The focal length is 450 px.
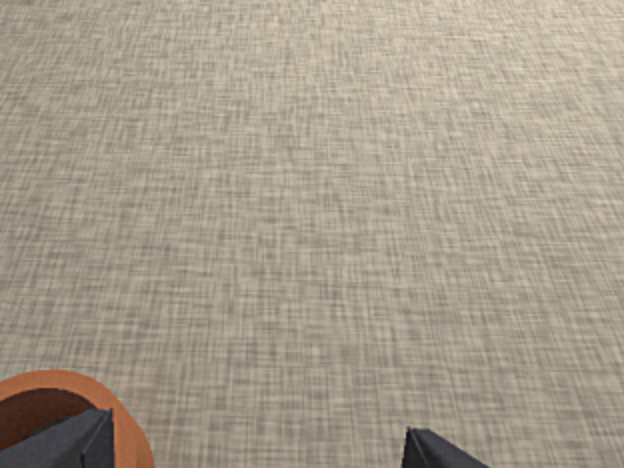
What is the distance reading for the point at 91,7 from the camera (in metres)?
0.495

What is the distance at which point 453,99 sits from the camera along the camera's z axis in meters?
0.457

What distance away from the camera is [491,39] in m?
0.528

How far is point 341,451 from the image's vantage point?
0.248 m

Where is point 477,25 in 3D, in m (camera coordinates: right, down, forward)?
(0.177, -0.227, 0.543)

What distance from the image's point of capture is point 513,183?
39.5cm

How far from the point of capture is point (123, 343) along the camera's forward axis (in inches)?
10.61

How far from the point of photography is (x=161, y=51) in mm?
458

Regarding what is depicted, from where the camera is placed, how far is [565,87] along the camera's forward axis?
486 mm

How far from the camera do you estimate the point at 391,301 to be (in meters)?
0.312
